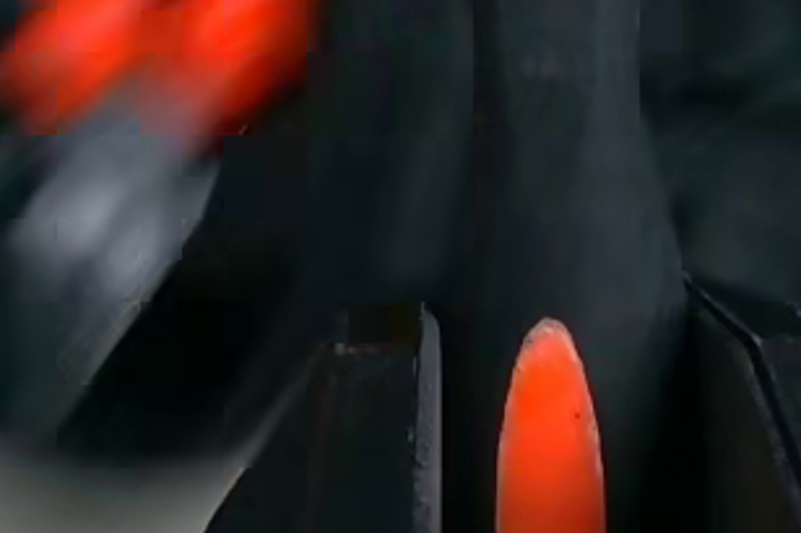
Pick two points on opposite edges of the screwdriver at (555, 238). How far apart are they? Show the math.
Physical span: about 1.7 cm
Edge pixels: (462, 240), (676, 236)
Span in the image = sqrt((676 - 462)^2 + (240 - 236)^2) = 214 px
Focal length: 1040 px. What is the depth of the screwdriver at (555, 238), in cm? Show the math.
Depth = focal length * physical span / span in the image = 1040 * 1.7 / 214 = 8.3 cm
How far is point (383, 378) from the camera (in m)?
0.074
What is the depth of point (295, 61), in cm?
16.9
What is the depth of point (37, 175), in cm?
16.3
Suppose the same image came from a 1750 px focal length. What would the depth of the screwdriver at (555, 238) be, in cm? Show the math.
Depth = focal length * physical span / span in the image = 1750 * 1.7 / 214 = 13.9 cm
